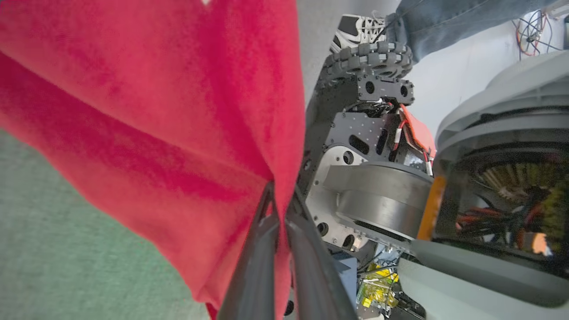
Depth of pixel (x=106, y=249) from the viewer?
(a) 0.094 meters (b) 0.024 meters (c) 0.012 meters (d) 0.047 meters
a
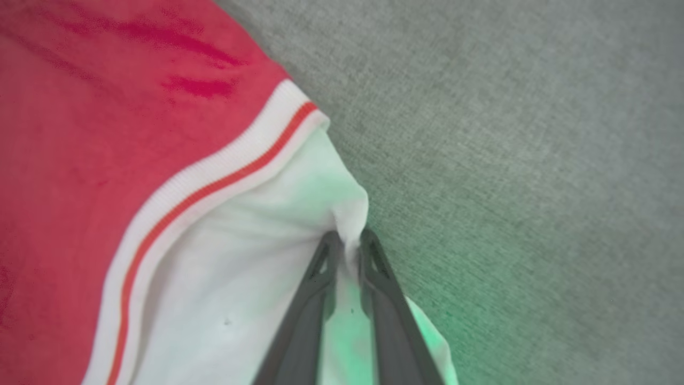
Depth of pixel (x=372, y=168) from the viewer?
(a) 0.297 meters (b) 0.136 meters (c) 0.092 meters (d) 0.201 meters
c
